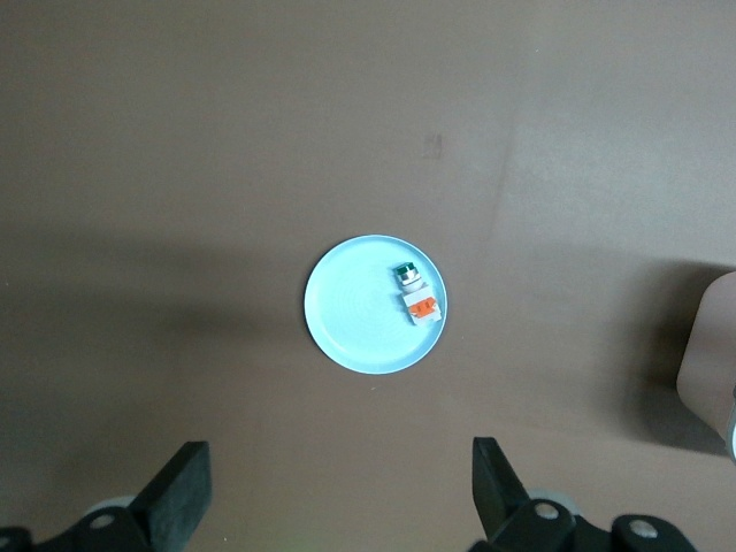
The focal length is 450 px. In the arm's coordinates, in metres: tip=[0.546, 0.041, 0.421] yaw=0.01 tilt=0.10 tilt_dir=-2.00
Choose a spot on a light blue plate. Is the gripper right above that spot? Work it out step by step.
Light blue plate: pixel (359, 321)
Going straight down, the gripper lands at: (378, 270)
Gap right in the picture: about -0.026 m
Gap up in the picture: about -0.068 m
Picture right, in the arm's axes = (cos(yaw), sin(yaw)) = (cos(0.01), sin(0.01)) = (1.000, 0.010)
Picture up, in the arm's axes = (-sin(yaw), cos(yaw)) = (-0.010, 1.000)
Move = gap right * picture right + gap up * picture up = -0.026 * (1.000, 0.010) + (-0.068) * (-0.010, 1.000) = (-0.025, -0.068) m
Target = tip + move = (0.546, 0.041) + (-0.025, -0.068) = (0.521, -0.027) m
Distance to move = sqrt((-0.025)^2 + (-0.068)^2) = 0.072 m
Lined up (within 0.02 m)? 0.072 >= 0.02, so no
